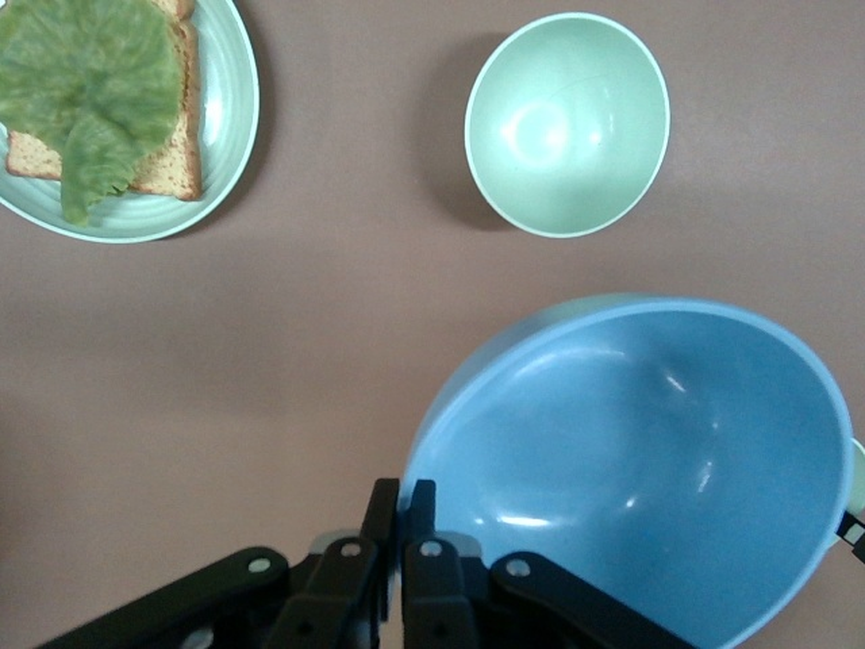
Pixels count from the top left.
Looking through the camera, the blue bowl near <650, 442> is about 19 cm away.
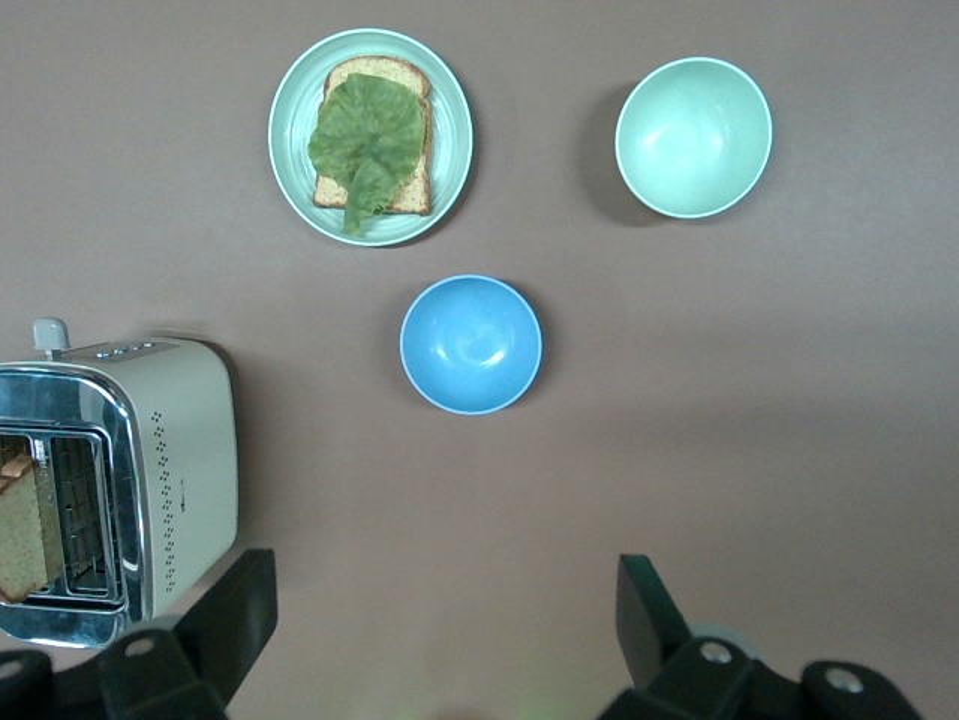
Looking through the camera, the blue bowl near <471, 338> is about 60 cm away.
